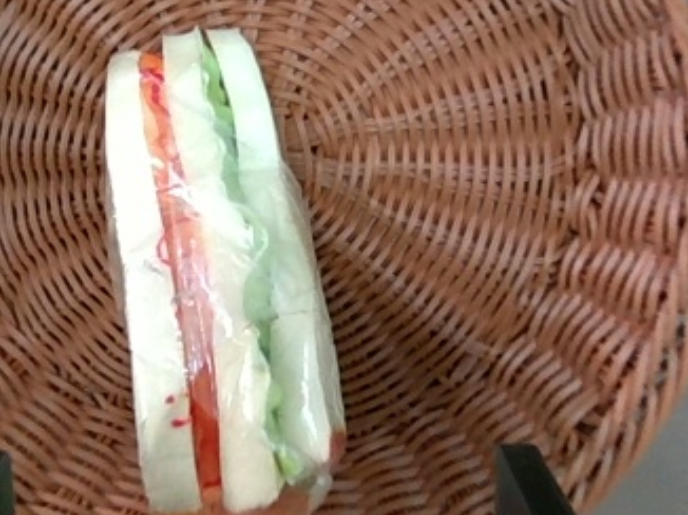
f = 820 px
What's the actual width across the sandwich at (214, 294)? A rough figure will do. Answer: about 5 cm
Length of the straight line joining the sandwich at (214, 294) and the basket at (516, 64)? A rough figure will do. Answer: about 13 cm
